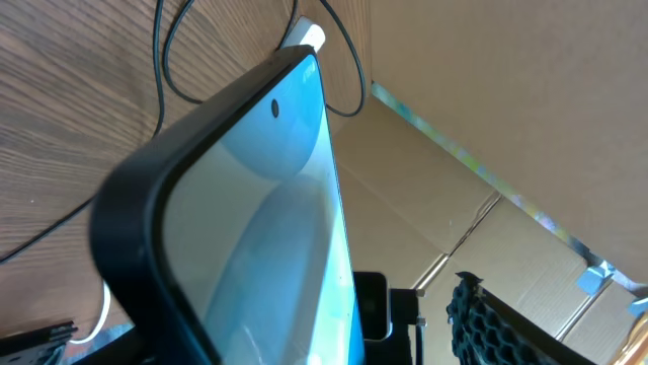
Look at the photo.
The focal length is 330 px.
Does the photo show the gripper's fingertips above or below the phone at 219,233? Below
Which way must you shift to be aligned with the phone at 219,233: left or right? Left
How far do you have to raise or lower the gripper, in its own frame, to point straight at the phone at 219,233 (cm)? Up by 4.5 centimetres
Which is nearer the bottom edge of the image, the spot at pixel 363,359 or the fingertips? The spot at pixel 363,359
